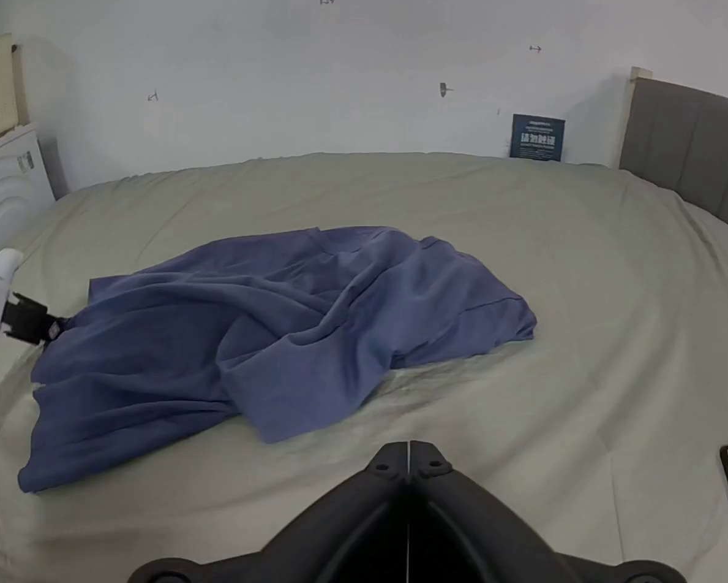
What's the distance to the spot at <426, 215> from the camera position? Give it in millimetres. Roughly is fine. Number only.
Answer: 551
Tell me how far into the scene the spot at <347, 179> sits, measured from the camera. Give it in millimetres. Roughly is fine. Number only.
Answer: 735
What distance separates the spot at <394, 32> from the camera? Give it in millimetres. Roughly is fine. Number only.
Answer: 816
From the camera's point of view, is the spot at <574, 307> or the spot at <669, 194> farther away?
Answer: spot at <669, 194>
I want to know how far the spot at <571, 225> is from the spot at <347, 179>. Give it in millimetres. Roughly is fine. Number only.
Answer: 466
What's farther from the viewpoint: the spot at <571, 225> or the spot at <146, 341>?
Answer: spot at <571, 225>
